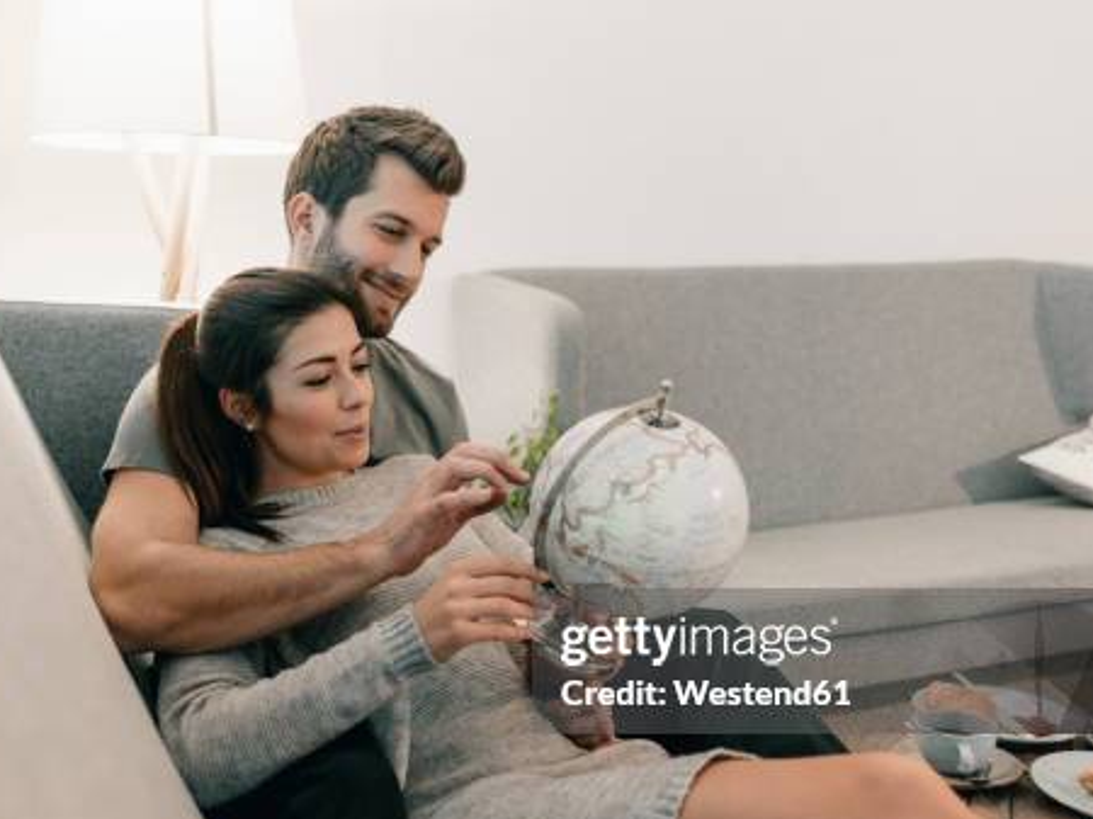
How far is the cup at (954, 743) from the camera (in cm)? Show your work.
Edge pixels: (915, 745), (996, 745)
True span ~ 7.6 cm
Span in the image = 996 - 915 = 81 px
Focal length ~ 1130 px
Distance from the camera = focal length * true span / span in the image = 1130 * 7.6 / 81 = 106.0 cm
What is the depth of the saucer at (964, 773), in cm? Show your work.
Edge pixels: (896, 749), (1010, 752)
True span ~ 10.8 cm
Span in the image = sqrt((1010 - 896)**2 + (752 - 749)**2) = 114 px
Distance from the camera = focal length * true span / span in the image = 1130 * 10.8 / 114 = 107.1 cm
